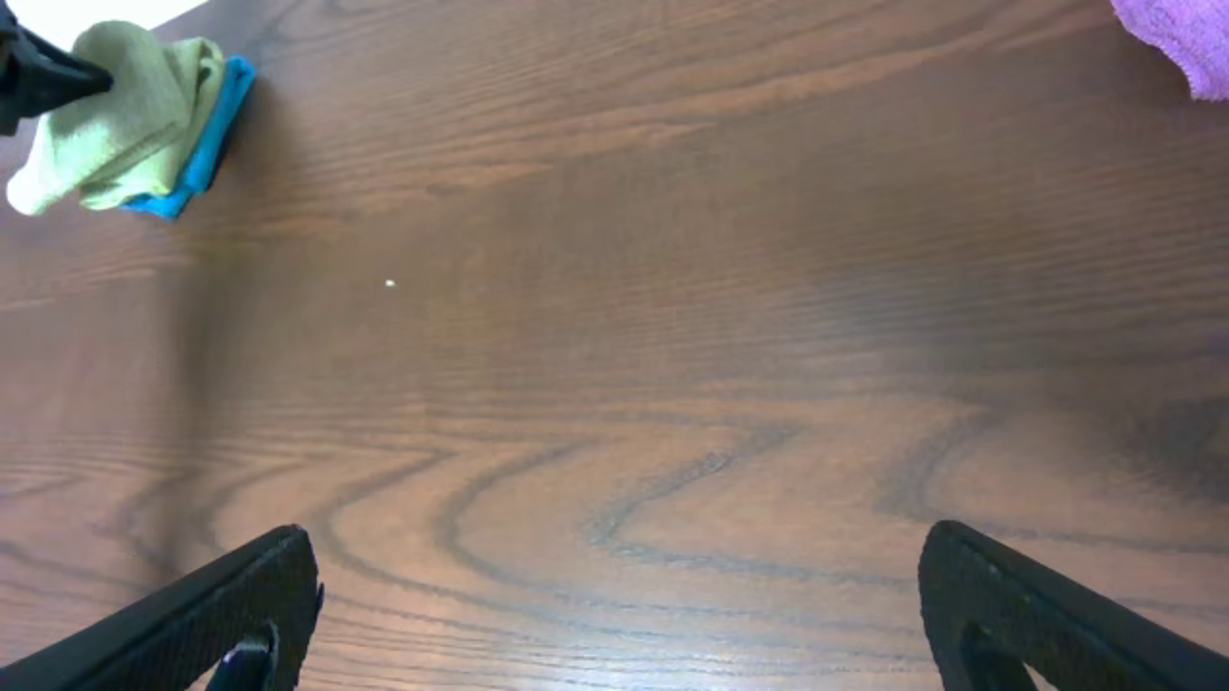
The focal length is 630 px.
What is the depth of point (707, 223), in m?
0.34
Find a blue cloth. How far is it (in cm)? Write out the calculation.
Location: (194, 181)
Edges: (152, 214), (254, 73)
Apparent span = √((254 - 152)² + (214 - 73)²) = 174 px
Actual span ≈ 16.1 cm
Distance from the camera = focal length × actual span / apparent span = 630 × 16.1 / 174 = 58.3 cm
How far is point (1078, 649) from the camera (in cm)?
6.2
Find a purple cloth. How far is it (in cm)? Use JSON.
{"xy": [1193, 48], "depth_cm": 25.4}
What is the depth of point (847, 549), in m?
0.27
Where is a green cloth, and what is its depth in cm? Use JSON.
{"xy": [112, 141], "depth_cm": 51.2}
